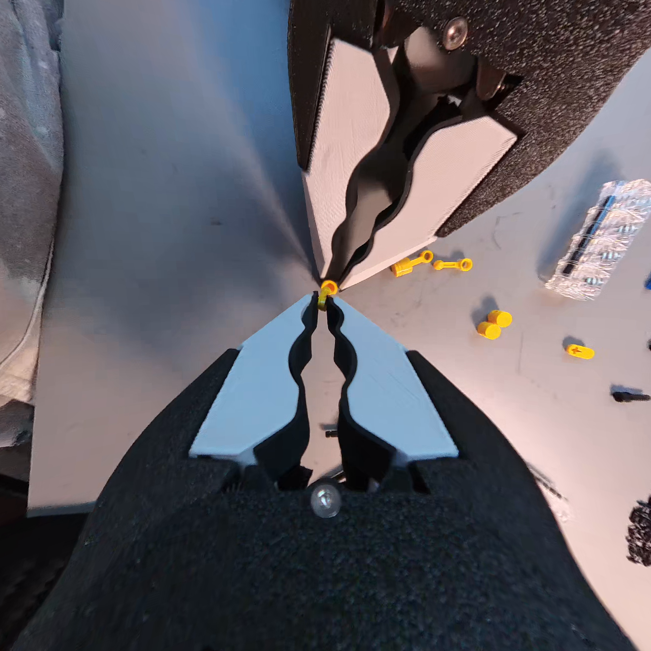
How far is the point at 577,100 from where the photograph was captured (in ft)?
0.246

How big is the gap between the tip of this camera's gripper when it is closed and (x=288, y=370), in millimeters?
72

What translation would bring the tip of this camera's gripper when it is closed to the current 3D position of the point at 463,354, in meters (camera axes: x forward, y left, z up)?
(0.034, -0.094, -0.034)

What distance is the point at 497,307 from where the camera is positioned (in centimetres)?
18.0

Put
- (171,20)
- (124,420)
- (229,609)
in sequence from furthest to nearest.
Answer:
1. (124,420)
2. (171,20)
3. (229,609)

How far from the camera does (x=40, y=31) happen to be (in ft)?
0.408

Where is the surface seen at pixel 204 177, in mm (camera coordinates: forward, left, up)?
(155, 68, 84)

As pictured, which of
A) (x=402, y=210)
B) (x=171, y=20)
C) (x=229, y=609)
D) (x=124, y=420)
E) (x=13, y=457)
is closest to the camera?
(x=229, y=609)

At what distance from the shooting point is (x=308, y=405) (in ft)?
0.626

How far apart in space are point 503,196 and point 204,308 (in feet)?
0.532

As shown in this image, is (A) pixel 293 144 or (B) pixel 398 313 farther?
(B) pixel 398 313

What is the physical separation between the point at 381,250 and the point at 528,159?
0.194 feet

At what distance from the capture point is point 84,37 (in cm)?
13.7

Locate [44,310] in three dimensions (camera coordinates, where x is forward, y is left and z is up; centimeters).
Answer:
(16.8, 17.2, 0.9)

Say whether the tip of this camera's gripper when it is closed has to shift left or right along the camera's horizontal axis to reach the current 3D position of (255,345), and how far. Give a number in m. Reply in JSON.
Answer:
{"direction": "left", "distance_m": 0.025}

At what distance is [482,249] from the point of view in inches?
6.72

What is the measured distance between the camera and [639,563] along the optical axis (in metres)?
0.233

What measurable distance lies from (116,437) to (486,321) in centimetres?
26.4

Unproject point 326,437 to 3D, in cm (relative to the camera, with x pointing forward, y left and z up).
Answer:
(19.7, -0.1, -8.1)

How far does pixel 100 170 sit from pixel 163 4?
0.286 feet

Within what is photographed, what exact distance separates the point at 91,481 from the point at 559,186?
36.6 centimetres

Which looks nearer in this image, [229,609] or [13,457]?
[229,609]

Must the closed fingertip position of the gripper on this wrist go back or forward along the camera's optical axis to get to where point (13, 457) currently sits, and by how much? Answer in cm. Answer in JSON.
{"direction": "forward", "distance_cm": 9.6}

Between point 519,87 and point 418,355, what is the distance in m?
0.082

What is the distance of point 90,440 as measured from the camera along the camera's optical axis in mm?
189

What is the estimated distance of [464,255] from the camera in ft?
0.561

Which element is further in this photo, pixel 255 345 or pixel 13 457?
pixel 13 457
